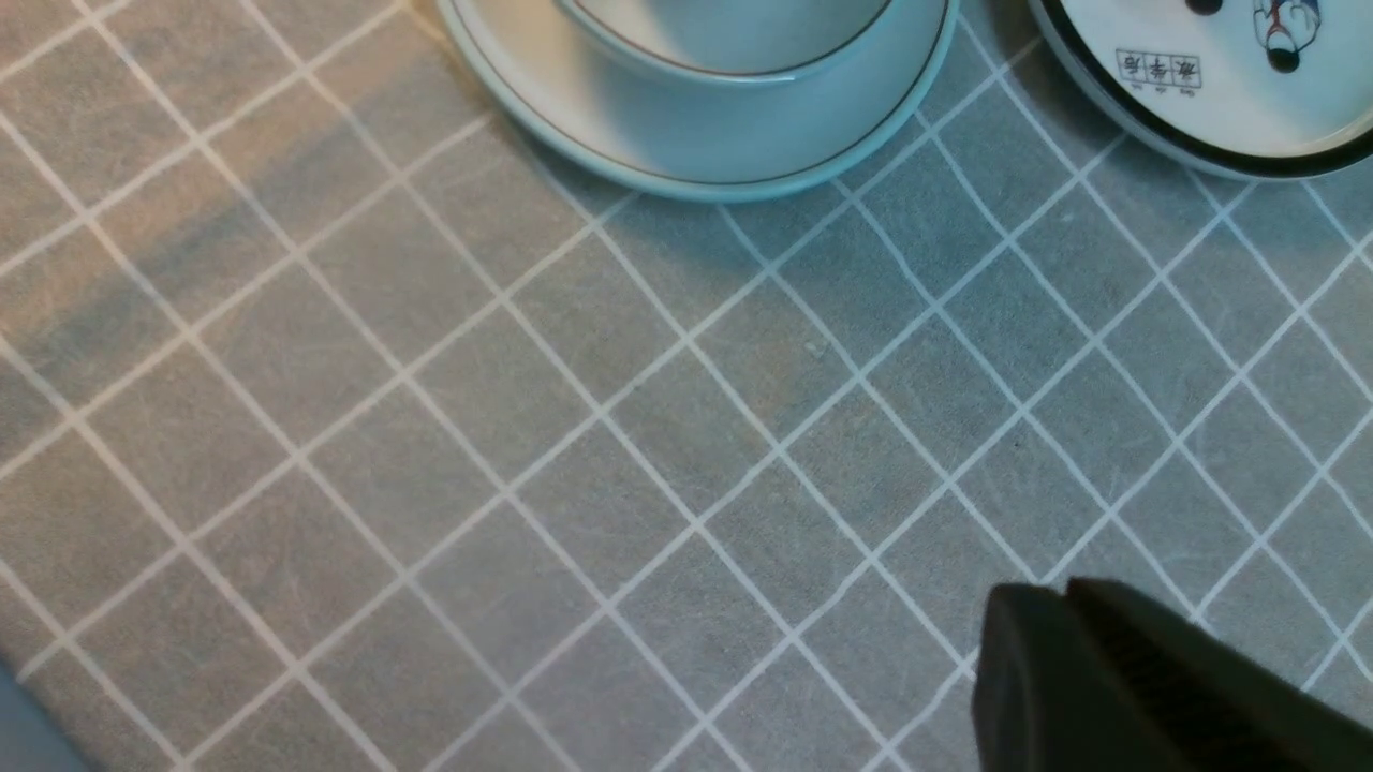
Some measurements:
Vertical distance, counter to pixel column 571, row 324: 0.0 centimeters
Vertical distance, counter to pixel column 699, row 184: 1.7 centimeters
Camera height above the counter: 31.4 centimeters
